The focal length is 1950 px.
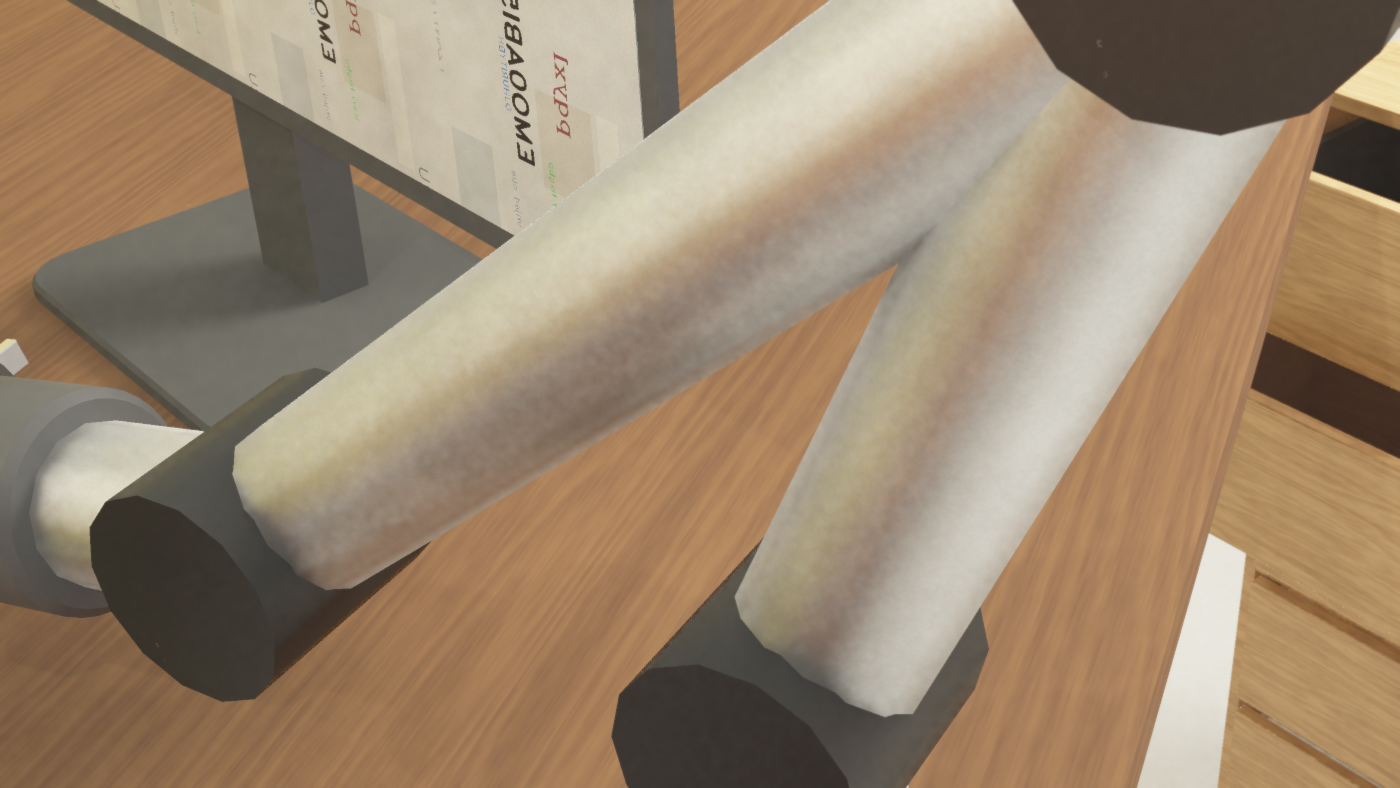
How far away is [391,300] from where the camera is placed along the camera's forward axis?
89.2cm

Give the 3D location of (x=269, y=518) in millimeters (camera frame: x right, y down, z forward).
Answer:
(-106, 31, 480)

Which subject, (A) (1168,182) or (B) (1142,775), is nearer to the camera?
(A) (1168,182)

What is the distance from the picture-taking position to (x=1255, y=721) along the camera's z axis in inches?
65.36

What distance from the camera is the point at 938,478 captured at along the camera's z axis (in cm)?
37.2

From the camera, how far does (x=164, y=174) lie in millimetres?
1046

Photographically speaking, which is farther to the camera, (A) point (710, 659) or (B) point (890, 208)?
(A) point (710, 659)

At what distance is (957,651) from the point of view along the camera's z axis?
0.450 m

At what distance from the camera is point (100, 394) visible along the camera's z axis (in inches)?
22.07

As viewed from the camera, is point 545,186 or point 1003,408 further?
point 545,186

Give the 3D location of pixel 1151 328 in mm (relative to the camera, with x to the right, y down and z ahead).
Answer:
(82, -12, 352)

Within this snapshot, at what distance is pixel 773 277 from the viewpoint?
368mm

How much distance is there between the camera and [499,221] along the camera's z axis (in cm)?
71.2

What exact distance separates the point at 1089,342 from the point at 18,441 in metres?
0.324

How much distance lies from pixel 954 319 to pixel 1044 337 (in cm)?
1.7

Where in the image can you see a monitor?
(392, 111)

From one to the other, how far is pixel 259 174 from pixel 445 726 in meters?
0.339

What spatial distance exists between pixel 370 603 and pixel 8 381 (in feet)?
0.597
